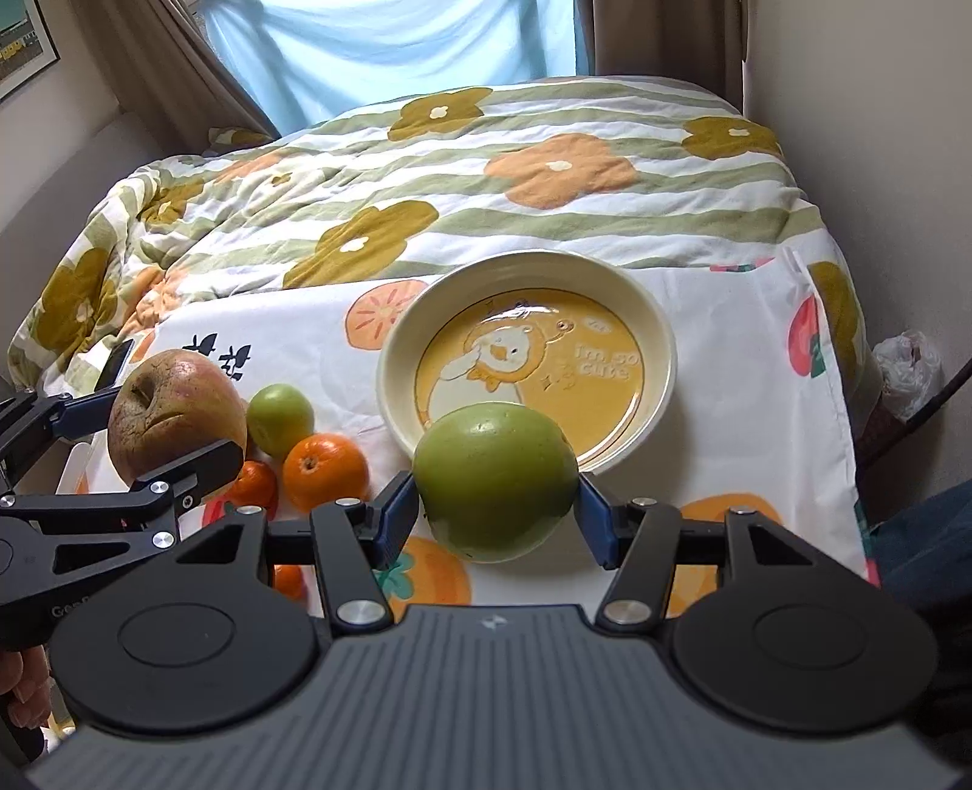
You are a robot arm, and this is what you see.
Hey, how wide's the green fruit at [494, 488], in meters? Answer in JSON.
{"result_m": 0.047}
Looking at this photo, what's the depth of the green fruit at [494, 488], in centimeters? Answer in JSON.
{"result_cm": 12.0}
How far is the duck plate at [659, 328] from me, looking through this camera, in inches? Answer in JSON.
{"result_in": 11.4}
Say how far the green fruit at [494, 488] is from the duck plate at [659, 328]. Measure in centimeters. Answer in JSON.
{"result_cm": 21.3}
